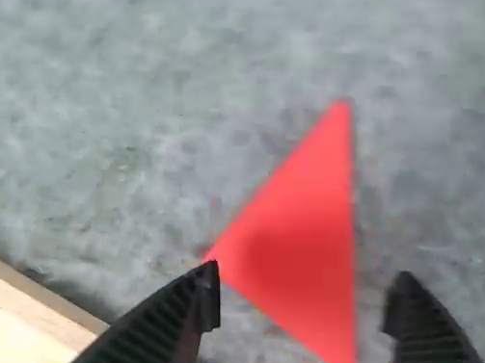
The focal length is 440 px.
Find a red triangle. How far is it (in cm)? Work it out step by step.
Position in the image: (283, 252)
Endpoints: (215, 243), (353, 240)
Span in pixels = √((353 - 215)² + (243 - 240)²) = 138 px
Real span ≈ 4.7 cm
Distance from the camera = focal length × real span / span in pixels = 440 × 4.7 / 138 = 15.0 cm
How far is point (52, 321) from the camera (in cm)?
14.0
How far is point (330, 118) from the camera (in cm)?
14.0
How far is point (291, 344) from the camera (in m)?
0.157
